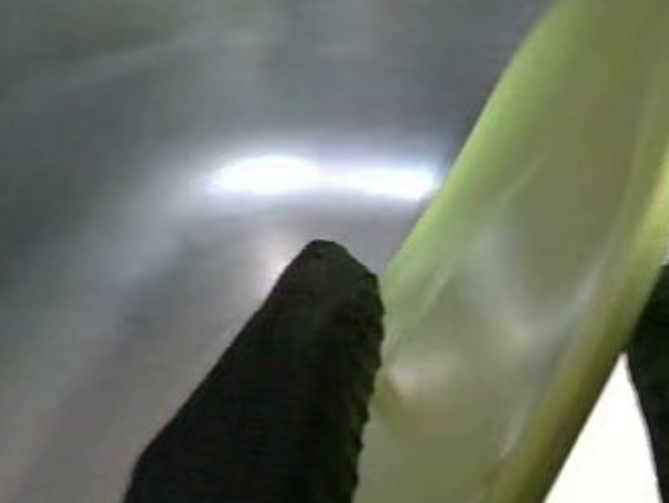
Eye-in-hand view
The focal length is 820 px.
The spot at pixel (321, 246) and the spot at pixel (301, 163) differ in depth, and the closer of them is the spot at pixel (321, 246).
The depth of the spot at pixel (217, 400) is 0.072m.
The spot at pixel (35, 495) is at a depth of 0.298m.
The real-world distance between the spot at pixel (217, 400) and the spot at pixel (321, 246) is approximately 0.032m.
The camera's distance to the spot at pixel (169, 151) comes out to 0.347m.
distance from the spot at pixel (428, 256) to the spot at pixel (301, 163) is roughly 0.156m
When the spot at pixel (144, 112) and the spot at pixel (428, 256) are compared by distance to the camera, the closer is the spot at pixel (428, 256).
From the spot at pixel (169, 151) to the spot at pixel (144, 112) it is 0.019m.
